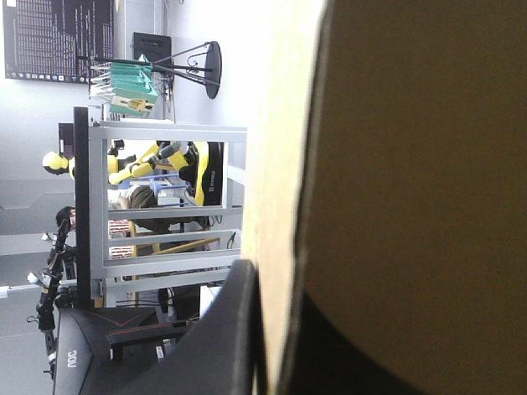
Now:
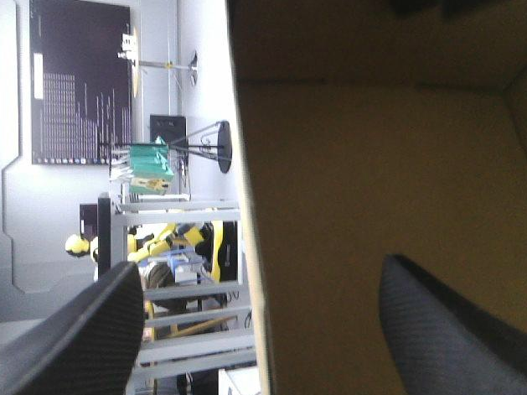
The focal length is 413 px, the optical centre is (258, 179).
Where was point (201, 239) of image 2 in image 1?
[185, 164]
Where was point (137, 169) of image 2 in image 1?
[119, 87]
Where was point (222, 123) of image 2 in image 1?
[211, 44]
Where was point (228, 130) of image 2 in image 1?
[217, 52]
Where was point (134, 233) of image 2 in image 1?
[115, 154]
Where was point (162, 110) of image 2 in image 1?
[146, 28]
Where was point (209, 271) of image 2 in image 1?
[192, 195]
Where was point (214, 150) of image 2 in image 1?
[202, 73]
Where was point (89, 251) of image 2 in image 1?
[68, 168]
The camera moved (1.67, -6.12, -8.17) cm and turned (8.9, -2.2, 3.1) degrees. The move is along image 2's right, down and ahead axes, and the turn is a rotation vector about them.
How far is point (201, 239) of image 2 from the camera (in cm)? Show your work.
In image 1: (185, 164)
Lens distortion: small
With the camera's turn undone = (185, 164) rotated by (-8.9, 2.2, -3.1) degrees = (202, 232)
Parallax in y = 232 − 239 = -7 px, too small to triangulate
Depth by eye ≈ 328.8 cm
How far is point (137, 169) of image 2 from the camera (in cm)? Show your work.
In image 1: (119, 87)
Lens distortion: small
With the camera's turn undone = (119, 87) rotated by (-8.9, 2.2, -3.1) degrees = (136, 160)
Parallax in y = 160 − 169 = -9 px, too small to triangulate
Depth by eye ≈ 322.7 cm
